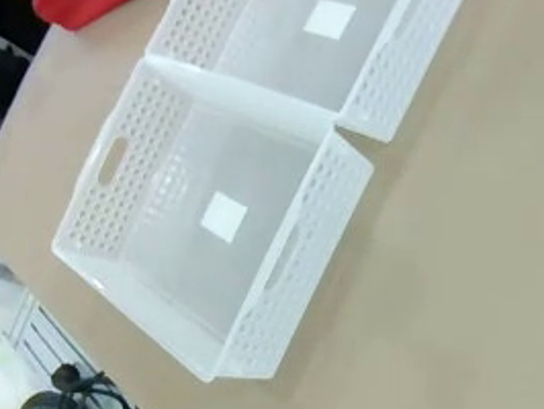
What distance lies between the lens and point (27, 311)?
45.14 inches

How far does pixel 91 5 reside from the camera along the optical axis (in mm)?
968

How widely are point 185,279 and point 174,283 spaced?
0.014 m

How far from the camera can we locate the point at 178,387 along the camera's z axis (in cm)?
66.1

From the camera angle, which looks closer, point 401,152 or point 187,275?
point 401,152

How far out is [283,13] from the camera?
0.729 metres

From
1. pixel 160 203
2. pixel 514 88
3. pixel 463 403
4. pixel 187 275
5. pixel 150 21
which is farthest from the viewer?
pixel 150 21

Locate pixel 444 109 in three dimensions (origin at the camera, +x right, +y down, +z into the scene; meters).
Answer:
(0.132, -0.075, 0.562)

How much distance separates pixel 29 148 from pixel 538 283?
29.83 inches

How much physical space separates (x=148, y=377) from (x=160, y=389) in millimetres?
23

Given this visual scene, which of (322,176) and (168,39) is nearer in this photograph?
(322,176)

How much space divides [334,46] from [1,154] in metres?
0.614

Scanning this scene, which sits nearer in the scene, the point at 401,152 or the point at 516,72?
the point at 516,72

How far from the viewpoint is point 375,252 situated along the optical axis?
562mm

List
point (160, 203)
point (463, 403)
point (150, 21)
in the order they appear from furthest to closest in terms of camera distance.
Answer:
point (150, 21) > point (160, 203) > point (463, 403)

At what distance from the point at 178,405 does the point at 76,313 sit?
21.0 centimetres

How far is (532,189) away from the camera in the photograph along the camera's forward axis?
49.1 centimetres

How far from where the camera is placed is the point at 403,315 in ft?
1.731

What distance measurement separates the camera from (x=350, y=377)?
54.1 centimetres

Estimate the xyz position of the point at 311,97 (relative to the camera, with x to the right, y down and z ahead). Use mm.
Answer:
(34, -96, 662)

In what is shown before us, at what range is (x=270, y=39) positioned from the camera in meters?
0.727

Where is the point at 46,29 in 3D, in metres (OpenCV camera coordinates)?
(-0.671, -0.511, 2.082)

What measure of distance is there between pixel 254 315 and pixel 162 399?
18.5 cm
